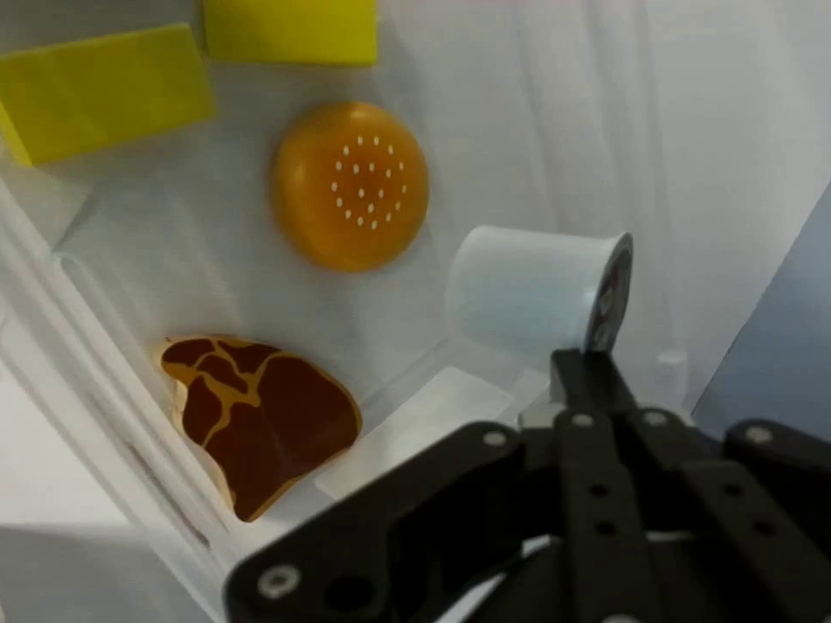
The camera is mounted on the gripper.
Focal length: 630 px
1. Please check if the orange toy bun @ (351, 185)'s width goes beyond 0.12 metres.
No
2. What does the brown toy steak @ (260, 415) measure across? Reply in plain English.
The brown toy steak @ (260, 415): about 0.052 metres.
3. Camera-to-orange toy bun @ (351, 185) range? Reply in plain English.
The camera is 0.251 metres from the orange toy bun @ (351, 185).
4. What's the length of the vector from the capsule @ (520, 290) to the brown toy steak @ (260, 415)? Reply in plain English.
Best guess: 0.126 metres.
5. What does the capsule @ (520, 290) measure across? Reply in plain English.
Around 0.054 metres, I'd say.
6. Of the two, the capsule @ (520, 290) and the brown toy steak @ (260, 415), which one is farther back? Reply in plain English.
The brown toy steak, by depth.
